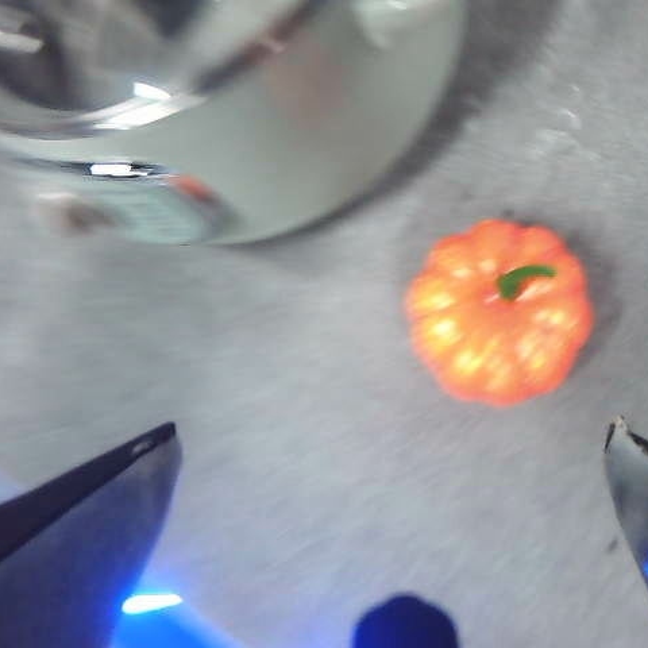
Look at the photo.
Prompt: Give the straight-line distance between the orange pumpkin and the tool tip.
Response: It's 0.141m.

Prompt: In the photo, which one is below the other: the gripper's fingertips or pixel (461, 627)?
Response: In the photo, pixel (461, 627) is below the gripper's fingertips.

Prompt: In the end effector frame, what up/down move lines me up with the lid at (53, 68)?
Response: 0.081m up.

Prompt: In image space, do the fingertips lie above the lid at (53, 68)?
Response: No.

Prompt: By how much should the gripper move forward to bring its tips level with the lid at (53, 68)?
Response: That'd be 0.229m.

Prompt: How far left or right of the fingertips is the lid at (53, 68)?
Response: Something like 0.177m to the left.

